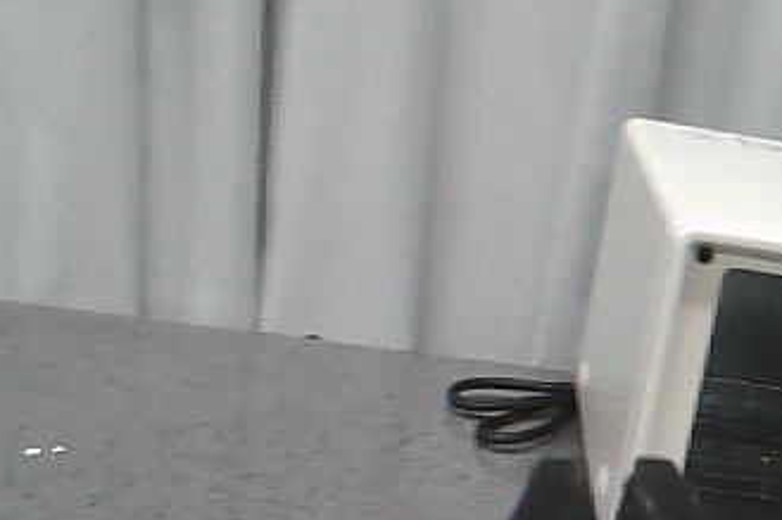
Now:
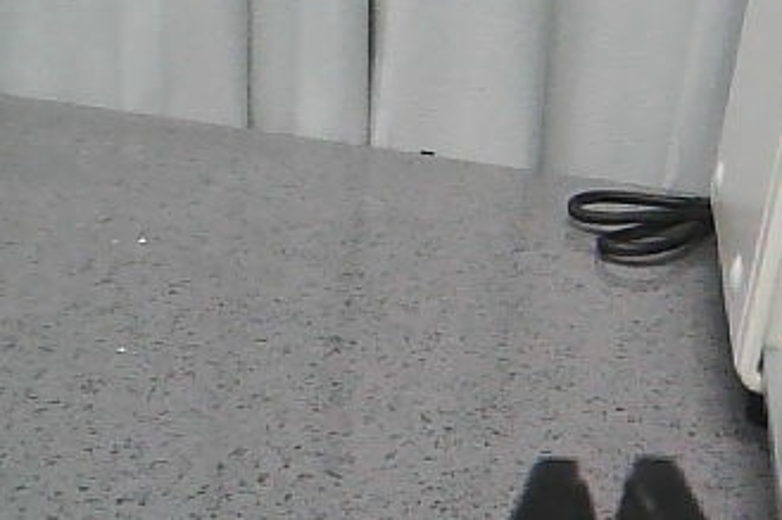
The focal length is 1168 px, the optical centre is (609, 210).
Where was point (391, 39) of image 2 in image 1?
[283, 235]
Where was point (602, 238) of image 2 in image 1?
[480, 425]
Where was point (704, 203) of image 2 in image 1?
[569, 388]
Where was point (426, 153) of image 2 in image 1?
[312, 337]
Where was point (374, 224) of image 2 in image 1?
[271, 419]
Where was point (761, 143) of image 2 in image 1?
[623, 371]
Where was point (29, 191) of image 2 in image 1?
out of view
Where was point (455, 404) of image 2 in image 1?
out of view
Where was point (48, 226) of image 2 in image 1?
out of view
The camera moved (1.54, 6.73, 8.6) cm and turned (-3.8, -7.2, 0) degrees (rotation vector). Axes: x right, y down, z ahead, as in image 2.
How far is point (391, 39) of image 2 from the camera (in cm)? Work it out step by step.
Match in image 1: (283, 235)
Lens distortion: small
Without the rotation = (283, 235) rotated by (3.8, 7.2, 0) degrees = (436, 158)
Shift in y = 158 − 39 = 119 px
Pixels from centre = 158 − 210 = -52 px
Depth = (focal length × move down − pixels from centre × move ahead) ÷ shift = (1168 × 6.73 − (-52) × 8.6) ÷ 119 = (7860.64 − (-447.2)) ÷ 119 = 8307.84 ÷ 119 = 69.8 cm
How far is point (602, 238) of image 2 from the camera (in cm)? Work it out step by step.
Match in image 1: (480, 425)
Lens distortion: small
Without the rotation = (480, 425) rotated by (3.8, 7.2, 0) degrees = (628, 345)
Shift in y = 345 − 238 = 107 px
Pixels from centre = 345 − 210 = 135 px
Depth = (focal length × move down − pixels from centre × move ahead) ÷ shift = (1168 × 6.73 − 135 × 8.6) ÷ 107 = (7860.64 − 1161) ÷ 107 = 6699.64 ÷ 107 = 62.6 cm
